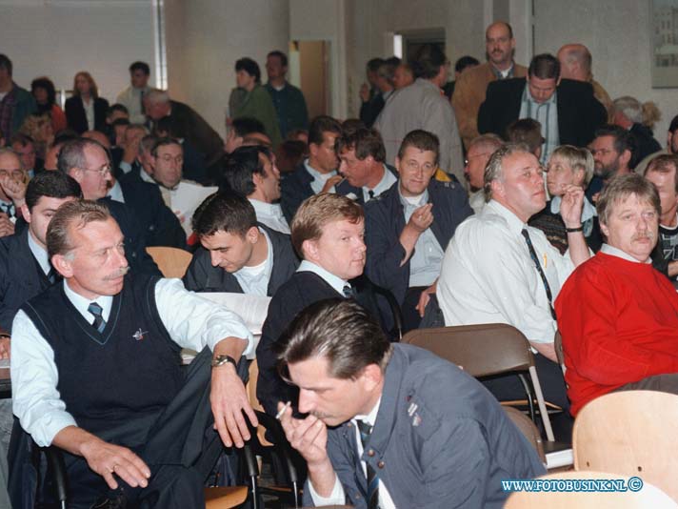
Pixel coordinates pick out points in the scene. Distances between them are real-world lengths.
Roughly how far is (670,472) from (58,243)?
1.88 m

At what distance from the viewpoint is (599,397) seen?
8.76 ft

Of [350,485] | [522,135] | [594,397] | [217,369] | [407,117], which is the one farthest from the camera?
[407,117]

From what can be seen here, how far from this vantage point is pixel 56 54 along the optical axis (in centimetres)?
1395

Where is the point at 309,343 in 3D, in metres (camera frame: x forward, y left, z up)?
(2.18, 0.06, -0.19)

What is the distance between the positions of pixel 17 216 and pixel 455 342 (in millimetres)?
3018

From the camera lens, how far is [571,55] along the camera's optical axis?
787cm

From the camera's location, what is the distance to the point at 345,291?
136 inches

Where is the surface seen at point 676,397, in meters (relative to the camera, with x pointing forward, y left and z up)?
(2.62, -0.86, -0.37)

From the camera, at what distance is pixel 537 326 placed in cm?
413

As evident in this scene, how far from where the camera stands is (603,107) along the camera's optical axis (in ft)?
23.7

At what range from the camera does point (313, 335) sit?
218cm

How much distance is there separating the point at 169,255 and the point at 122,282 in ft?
7.13

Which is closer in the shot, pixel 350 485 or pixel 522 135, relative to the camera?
pixel 350 485

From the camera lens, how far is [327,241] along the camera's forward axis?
11.1ft

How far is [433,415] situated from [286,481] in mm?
1627

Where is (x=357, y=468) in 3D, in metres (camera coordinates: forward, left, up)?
(2.39, -0.04, -0.50)

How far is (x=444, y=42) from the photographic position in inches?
489

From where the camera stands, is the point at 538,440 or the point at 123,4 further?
the point at 123,4

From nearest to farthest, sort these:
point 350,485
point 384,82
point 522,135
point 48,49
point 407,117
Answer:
point 350,485, point 522,135, point 407,117, point 384,82, point 48,49

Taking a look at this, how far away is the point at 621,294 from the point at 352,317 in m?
1.66

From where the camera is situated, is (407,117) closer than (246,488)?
No

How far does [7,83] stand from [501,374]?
27.0 ft
